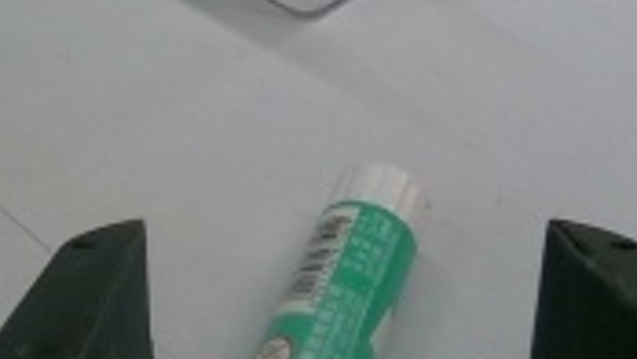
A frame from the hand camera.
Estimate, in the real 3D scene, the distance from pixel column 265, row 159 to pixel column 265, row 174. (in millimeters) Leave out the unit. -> 6
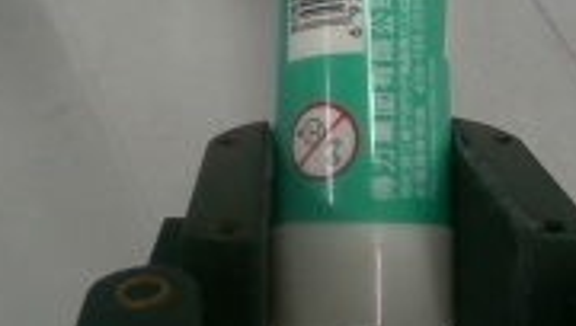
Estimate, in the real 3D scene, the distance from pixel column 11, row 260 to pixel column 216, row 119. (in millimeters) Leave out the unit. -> 53
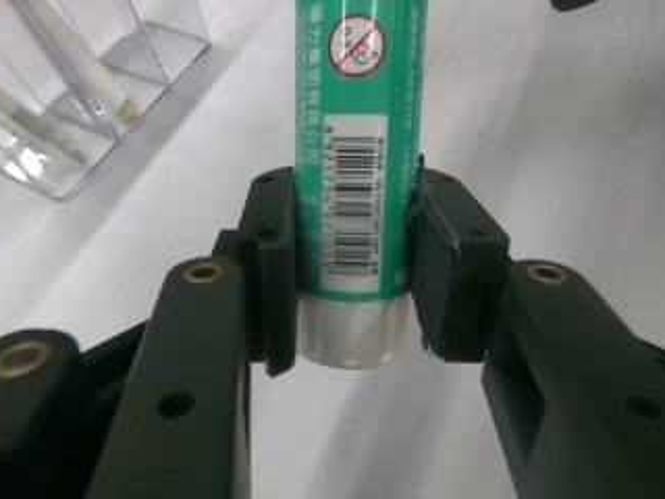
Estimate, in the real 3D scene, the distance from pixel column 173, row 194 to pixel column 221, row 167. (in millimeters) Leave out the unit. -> 25
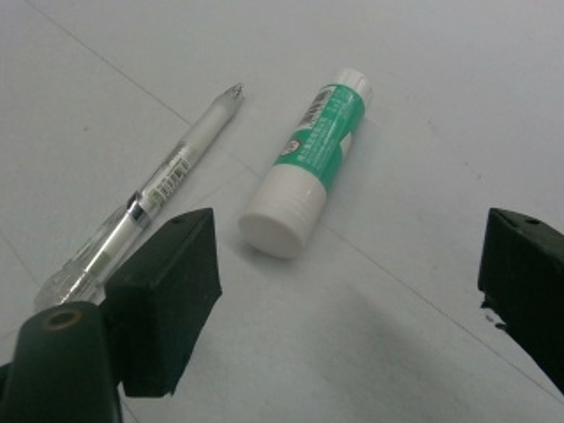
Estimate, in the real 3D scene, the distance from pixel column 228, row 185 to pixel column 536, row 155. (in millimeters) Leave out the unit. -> 151
